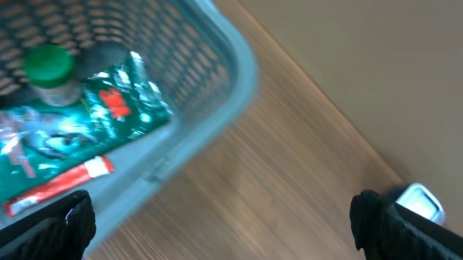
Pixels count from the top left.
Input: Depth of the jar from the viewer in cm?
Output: 39.3 centimetres
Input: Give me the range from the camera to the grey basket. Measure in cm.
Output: 42.5 centimetres
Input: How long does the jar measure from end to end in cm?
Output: 9.8 centimetres
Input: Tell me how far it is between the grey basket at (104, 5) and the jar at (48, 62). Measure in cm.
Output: 11.9 centimetres
